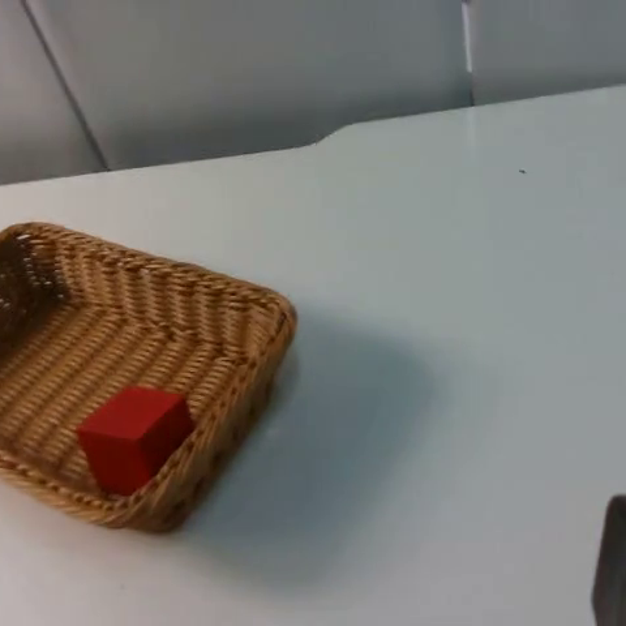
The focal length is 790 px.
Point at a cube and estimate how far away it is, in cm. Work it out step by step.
Pixel: (136, 431)
Edges: (91, 470), (183, 397)
Size in the image = sqrt((183 - 91)^2 + (470 - 397)^2) = 117 px
Real size: about 7.4 cm
Distance from the camera = focal length * real size / size in the image = 790 * 7.4 / 117 = 50.0 cm
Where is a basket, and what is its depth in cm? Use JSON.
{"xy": [60, 318], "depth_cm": 66.0}
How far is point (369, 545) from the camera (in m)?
0.481
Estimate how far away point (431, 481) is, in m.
0.506
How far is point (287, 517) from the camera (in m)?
0.503
